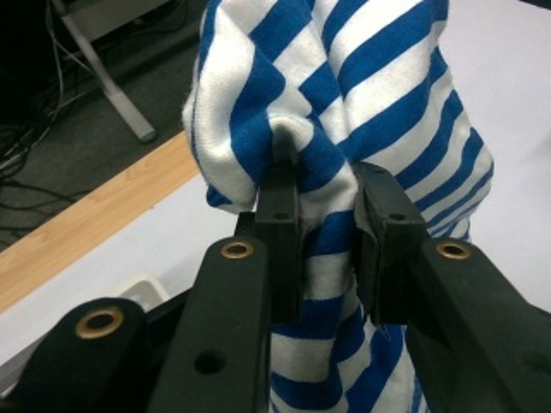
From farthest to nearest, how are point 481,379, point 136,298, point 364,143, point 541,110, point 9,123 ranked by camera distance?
point 9,123, point 541,110, point 136,298, point 364,143, point 481,379

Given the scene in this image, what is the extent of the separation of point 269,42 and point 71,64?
199.9 cm

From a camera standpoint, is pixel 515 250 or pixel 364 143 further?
pixel 515 250

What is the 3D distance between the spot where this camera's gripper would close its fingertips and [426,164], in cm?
3.5

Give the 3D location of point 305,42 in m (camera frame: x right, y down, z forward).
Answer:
(0.008, -0.045, 0.101)

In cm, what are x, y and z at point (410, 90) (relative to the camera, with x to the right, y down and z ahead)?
(3.7, -3.2, 10.1)

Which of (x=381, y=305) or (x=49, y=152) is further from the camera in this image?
(x=49, y=152)

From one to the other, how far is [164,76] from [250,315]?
1.91 m

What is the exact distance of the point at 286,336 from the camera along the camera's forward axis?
94 mm

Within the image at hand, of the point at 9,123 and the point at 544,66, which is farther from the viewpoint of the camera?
the point at 9,123

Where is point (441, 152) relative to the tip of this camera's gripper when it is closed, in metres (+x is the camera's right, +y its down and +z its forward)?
(0.037, -0.019, 0.006)

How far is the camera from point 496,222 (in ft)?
1.15

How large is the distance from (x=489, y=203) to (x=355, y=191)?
33.1cm

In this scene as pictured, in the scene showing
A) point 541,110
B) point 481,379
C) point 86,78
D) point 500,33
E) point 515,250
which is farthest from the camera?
point 86,78

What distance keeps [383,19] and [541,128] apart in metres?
0.41

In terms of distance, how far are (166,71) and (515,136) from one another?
1711mm

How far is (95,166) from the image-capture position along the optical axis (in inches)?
60.02

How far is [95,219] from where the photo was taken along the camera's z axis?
0.46 metres

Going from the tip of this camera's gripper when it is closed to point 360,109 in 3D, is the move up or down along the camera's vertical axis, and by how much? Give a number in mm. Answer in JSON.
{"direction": "up", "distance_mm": 29}

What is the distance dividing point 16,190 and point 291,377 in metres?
1.74

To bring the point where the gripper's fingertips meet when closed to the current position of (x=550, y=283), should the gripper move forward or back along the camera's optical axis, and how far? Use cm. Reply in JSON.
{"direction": "forward", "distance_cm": 20.2}

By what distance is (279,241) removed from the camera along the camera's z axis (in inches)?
3.08

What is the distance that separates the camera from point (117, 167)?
149.7cm

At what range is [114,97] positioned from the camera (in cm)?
167.6

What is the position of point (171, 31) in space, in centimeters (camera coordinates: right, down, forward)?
(-55.3, -93.4, 202.4)

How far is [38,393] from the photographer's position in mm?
49

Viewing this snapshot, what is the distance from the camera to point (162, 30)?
2045 millimetres
